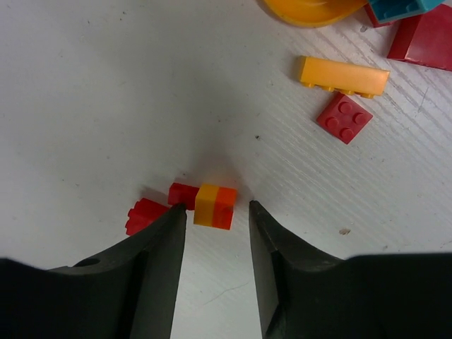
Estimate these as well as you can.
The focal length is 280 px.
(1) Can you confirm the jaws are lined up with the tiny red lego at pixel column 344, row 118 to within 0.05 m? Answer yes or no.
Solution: no
